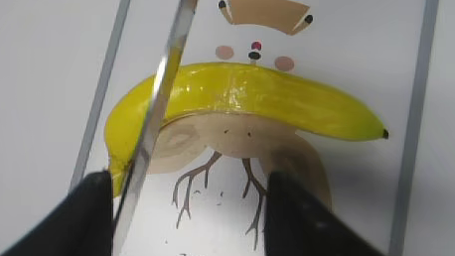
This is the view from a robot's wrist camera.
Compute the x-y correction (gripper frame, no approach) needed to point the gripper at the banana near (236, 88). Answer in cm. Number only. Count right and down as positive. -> (3.5, 4.2)
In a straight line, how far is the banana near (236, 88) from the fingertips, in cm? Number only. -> 19.6
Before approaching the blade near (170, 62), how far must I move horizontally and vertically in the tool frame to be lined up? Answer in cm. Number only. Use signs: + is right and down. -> (-0.9, 3.9)
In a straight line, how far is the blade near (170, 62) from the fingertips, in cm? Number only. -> 23.5
